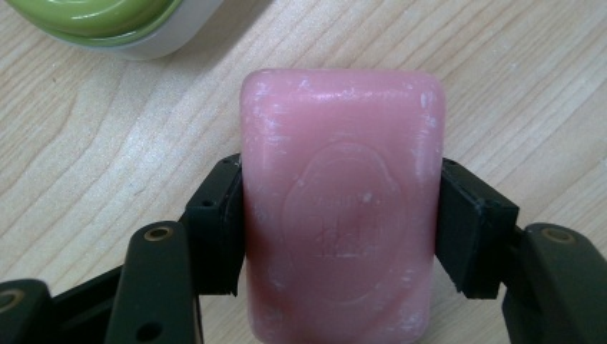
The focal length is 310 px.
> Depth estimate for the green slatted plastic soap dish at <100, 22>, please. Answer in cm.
Depth: 6.3 cm.
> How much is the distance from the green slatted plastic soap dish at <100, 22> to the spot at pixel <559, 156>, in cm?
Around 14.0 cm, point to point.
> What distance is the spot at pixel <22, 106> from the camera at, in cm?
It's roughly 9.9 cm from the lens.
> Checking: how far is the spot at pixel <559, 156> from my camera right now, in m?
Approximately 0.108 m.
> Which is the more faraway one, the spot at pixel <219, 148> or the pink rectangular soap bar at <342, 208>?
The spot at pixel <219, 148> is further.
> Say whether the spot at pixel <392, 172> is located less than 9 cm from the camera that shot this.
yep
